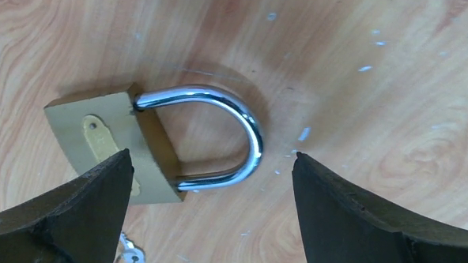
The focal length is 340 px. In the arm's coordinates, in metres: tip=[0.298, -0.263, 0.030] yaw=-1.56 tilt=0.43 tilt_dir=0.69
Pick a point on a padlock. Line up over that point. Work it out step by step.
Padlock: at (103, 122)
Spot straight below the gripper: (222, 136)
Error right in the image ~ -0.052 m
Error up in the image ~ 0.008 m
Image right, in the arm's axes = (cos(yaw), sin(yaw)) = (cos(-1.56), sin(-1.56)) = (0.011, -1.000)
Image up, in the arm's axes = (-sin(yaw), cos(yaw)) = (1.000, 0.011)
Move = error right * image right + error up * image up = -0.052 * (0.011, -1.000) + 0.008 * (1.000, 0.011) = (0.007, 0.052) m
Target = tip + move = (0.298, -0.263) + (0.007, 0.052) = (0.305, -0.211) m
Distance to move = sqrt(0.007**2 + 0.052**2) = 0.052 m
Lined up already (within 0.02 m)? 0.052 >= 0.02, so no
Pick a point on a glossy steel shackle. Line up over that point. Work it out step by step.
Glossy steel shackle: at (185, 94)
Spot straight below the gripper: (222, 136)
Error right in the image ~ -0.015 m
Error up in the image ~ 0.025 m
Image right, in the arm's axes = (cos(yaw), sin(yaw)) = (cos(-1.56), sin(-1.56)) = (0.011, -1.000)
Image up, in the arm's axes = (-sin(yaw), cos(yaw)) = (1.000, 0.011)
Move = error right * image right + error up * image up = -0.015 * (0.011, -1.000) + 0.025 * (1.000, 0.011) = (0.025, 0.015) m
Target = tip + move = (0.298, -0.263) + (0.025, 0.015) = (0.323, -0.248) m
Distance to move = sqrt(0.025**2 + 0.015**2) = 0.029 m
Lined up already (within 0.02 m)? 0.029 >= 0.02, so no
